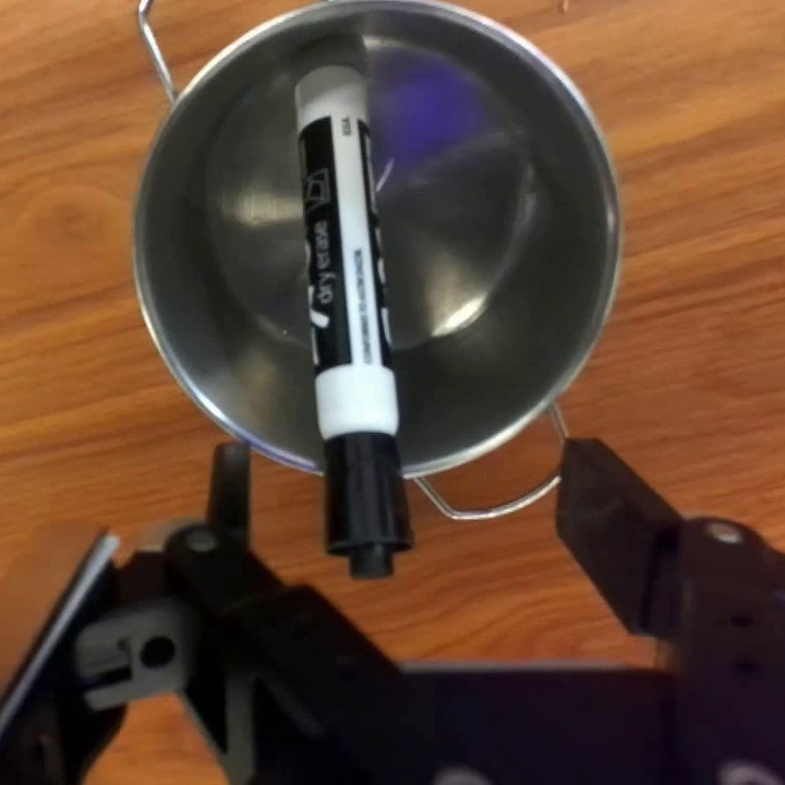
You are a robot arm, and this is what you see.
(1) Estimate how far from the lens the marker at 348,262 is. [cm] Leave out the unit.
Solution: 18
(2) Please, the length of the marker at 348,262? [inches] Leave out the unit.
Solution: 5
